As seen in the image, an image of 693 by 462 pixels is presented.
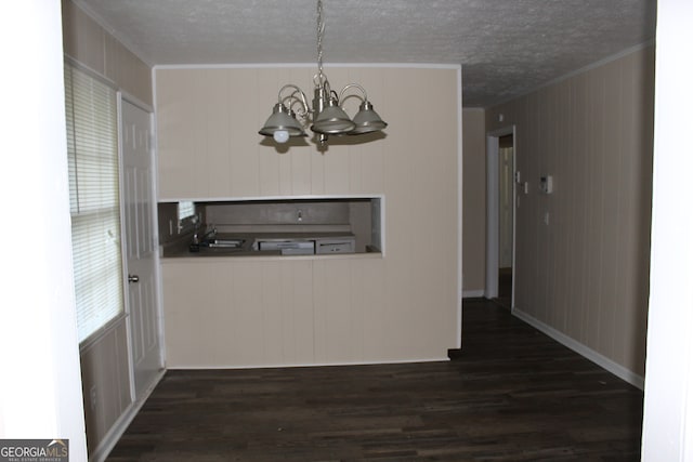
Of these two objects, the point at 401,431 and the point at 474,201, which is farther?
the point at 474,201

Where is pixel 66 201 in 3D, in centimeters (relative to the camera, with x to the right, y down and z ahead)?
(-71, -7, 119)

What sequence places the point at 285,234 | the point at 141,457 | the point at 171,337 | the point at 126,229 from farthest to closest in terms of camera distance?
the point at 285,234 → the point at 171,337 → the point at 126,229 → the point at 141,457

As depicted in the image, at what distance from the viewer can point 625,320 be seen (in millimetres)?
3848

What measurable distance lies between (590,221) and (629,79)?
123cm

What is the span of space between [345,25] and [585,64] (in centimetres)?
236

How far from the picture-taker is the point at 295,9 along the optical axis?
9.21ft

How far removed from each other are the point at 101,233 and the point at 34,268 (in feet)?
6.57

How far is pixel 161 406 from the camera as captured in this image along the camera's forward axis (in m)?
3.48

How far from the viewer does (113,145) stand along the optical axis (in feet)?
10.4

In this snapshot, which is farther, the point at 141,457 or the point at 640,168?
the point at 640,168

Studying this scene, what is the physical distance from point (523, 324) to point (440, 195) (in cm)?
215

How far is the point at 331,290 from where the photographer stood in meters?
4.23

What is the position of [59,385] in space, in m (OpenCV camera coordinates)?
(-0.69, 0.37, 1.14)

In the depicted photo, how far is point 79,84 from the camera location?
2654mm

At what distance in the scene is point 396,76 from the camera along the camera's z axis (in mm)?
4160

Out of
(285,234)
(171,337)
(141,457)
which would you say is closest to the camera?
(141,457)

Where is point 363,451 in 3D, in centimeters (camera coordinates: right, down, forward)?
(10, 133, 285)

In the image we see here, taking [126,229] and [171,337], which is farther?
[171,337]

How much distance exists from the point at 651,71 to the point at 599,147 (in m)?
0.77

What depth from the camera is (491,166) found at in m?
6.48

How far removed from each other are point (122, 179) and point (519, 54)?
3200 mm

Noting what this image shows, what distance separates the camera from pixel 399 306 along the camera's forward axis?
430 cm
